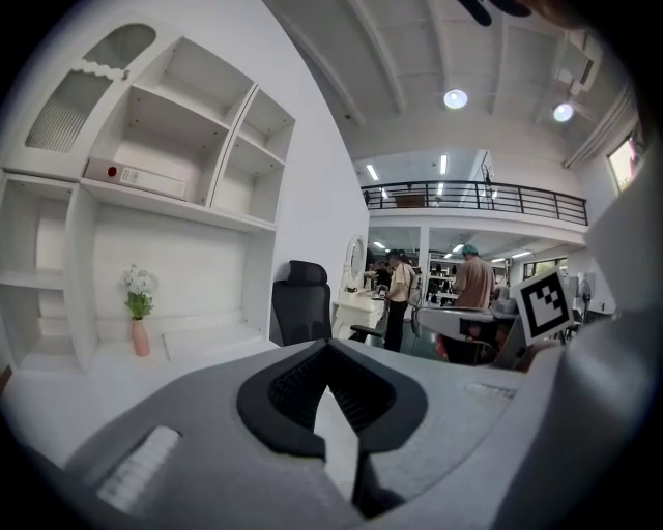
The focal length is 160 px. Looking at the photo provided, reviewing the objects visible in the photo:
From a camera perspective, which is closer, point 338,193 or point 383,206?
point 338,193

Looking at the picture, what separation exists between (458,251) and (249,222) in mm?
5606

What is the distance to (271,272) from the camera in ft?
2.19

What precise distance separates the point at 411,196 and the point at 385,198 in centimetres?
82.4

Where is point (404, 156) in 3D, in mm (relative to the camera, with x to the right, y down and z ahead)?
(2451, -3449, 4273)

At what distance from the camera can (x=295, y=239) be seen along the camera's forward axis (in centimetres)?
109.3

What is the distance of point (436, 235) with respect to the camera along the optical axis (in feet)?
12.91

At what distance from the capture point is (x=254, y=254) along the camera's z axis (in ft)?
2.41

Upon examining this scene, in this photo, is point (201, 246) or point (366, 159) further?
point (366, 159)

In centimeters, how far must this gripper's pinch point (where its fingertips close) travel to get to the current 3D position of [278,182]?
74.1

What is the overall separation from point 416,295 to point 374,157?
4568 millimetres

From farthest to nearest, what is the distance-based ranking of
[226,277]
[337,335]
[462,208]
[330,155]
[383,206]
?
[383,206]
[462,208]
[337,335]
[330,155]
[226,277]

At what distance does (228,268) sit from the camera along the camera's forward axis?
711mm

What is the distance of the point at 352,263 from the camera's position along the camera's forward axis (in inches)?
79.86

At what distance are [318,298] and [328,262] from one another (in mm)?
455

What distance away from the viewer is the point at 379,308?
1.71 m

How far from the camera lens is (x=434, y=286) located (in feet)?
11.53

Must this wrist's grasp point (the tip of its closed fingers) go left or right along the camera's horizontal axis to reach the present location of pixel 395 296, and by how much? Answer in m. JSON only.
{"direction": "right", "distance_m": 0.804}

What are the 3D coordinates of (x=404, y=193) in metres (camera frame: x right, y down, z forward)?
(2.170, -1.995, 4.074)

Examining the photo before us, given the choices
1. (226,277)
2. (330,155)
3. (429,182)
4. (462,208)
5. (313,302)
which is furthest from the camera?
(429,182)

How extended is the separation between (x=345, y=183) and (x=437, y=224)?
9.550 ft

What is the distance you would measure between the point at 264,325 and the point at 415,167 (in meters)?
6.26

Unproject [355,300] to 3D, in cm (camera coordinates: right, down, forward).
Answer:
(30.1, 46.2, 177.0)

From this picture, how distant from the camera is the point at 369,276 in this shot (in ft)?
7.77

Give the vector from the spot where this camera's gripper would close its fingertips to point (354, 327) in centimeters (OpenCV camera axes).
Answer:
(17.5, 43.8, 98.0)

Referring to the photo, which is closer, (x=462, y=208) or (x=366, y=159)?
(x=462, y=208)

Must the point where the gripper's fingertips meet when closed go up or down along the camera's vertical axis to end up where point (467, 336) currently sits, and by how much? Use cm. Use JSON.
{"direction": "down", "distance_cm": 3.6}
